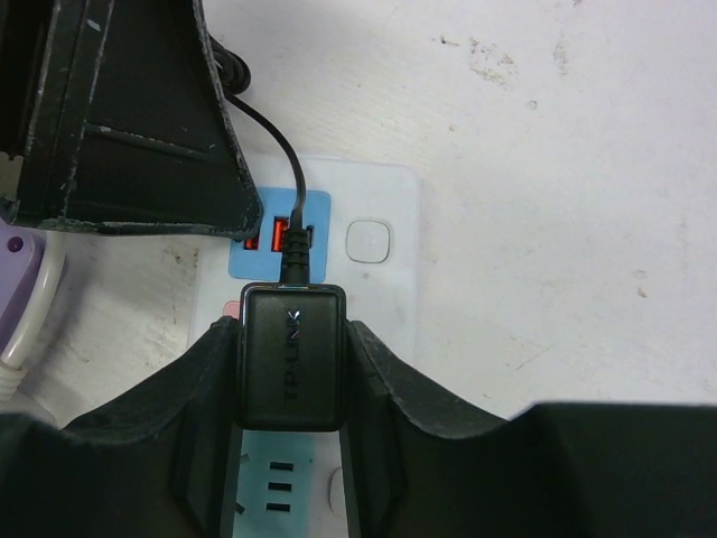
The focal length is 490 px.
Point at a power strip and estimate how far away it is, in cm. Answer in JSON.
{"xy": [364, 195], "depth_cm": 16.9}
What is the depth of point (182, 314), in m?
0.197
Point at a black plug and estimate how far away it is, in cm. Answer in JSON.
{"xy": [291, 344], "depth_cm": 11.5}
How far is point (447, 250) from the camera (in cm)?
20.2
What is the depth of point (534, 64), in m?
0.219
